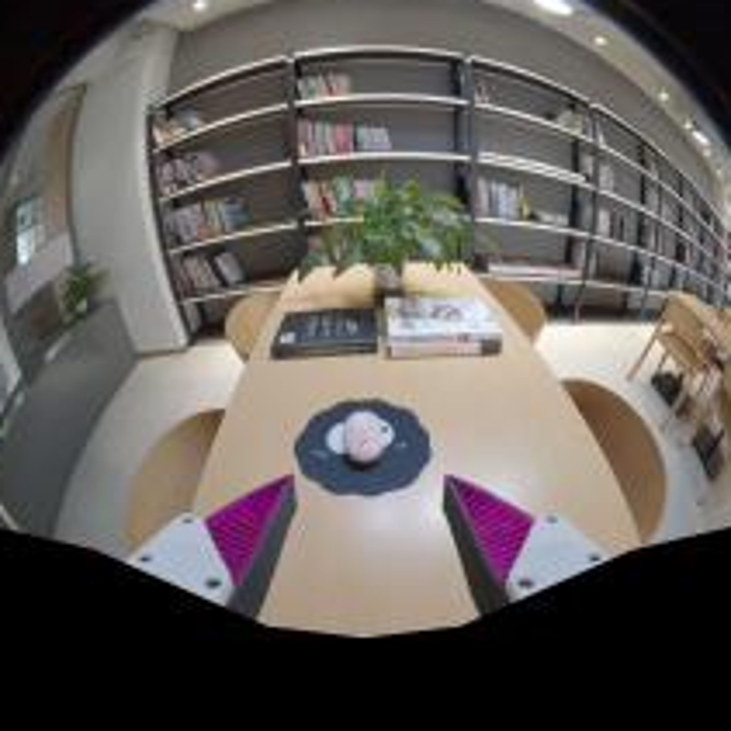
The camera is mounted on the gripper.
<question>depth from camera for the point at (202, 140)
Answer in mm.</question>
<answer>1532</answer>
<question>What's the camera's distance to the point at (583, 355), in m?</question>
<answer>1.90</answer>
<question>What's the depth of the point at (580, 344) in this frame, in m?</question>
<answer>2.01</answer>
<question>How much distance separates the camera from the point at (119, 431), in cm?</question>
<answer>150</answer>
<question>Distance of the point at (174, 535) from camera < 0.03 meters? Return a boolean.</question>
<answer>false</answer>
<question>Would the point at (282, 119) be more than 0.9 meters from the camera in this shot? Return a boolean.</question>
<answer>true</answer>
